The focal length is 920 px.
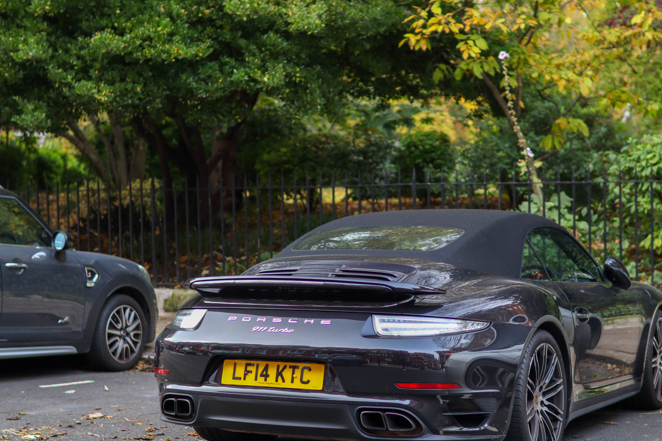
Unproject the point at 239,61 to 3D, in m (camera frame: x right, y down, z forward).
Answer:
(-1.09, -1.90, 11.05)

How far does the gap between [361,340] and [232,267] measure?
9.18m

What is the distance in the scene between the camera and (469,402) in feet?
13.5

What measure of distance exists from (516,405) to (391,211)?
173cm

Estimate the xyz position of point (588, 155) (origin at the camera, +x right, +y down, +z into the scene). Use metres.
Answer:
(4.44, -1.12, 15.64)

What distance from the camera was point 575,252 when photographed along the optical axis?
5828 mm

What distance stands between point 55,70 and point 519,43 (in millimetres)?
5944

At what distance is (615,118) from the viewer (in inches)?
743

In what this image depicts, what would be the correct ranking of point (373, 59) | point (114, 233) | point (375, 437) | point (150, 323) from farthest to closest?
point (114, 233) > point (373, 59) > point (150, 323) > point (375, 437)

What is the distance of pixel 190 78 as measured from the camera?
1072cm

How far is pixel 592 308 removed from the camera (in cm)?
534

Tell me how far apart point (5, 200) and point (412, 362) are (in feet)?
17.1

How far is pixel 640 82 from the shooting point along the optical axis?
20.6m

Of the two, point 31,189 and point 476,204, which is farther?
point 31,189

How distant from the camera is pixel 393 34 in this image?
12731mm

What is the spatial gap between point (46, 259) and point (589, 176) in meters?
6.13

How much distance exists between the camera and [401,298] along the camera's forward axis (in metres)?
4.20

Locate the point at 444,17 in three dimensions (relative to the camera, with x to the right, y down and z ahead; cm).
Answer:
(134, -241, 1087)

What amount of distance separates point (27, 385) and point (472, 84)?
8361mm

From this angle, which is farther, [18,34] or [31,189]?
[31,189]

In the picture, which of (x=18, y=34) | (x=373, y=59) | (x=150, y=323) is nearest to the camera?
(x=150, y=323)

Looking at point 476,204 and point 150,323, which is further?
point 476,204

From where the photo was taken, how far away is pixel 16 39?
10.5m
